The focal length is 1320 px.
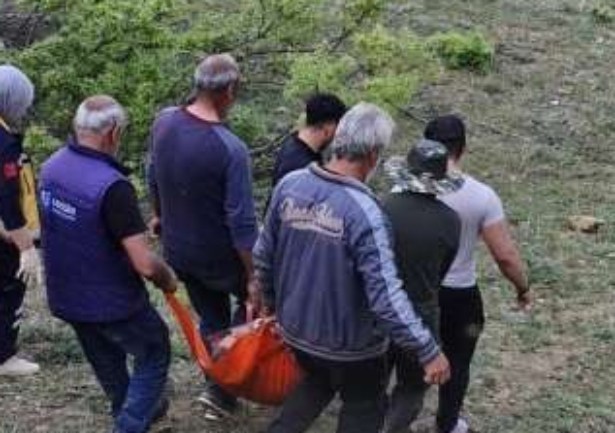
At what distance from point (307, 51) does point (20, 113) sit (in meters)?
4.37

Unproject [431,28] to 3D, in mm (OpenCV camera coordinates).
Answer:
(1202, -1818, 12848)

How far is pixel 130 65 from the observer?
27.4ft

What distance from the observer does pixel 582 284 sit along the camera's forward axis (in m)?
8.05

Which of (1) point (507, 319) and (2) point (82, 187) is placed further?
(1) point (507, 319)

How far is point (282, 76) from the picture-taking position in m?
10.4

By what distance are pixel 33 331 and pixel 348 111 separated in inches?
94.5

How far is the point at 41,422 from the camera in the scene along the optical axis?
215 inches

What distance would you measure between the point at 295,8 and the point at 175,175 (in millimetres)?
3841

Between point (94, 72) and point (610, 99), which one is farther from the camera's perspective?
point (610, 99)

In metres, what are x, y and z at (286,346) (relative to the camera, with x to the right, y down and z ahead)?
(-0.08, 0.49, 4.99)

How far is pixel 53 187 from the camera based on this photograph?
4.82 metres

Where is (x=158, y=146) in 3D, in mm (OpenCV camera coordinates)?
(-593, -277, 5286)

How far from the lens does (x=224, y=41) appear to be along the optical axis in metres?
9.14

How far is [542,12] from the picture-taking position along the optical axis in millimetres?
13989

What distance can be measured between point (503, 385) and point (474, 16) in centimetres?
762

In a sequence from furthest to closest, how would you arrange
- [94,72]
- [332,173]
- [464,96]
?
[464,96]
[94,72]
[332,173]

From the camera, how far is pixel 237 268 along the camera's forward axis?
542cm

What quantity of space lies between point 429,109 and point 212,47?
2759 millimetres

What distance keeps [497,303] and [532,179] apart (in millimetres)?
2528

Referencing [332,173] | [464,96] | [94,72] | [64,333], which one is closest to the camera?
[332,173]

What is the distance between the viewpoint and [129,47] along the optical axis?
831 centimetres

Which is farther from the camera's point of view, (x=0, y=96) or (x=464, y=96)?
(x=464, y=96)
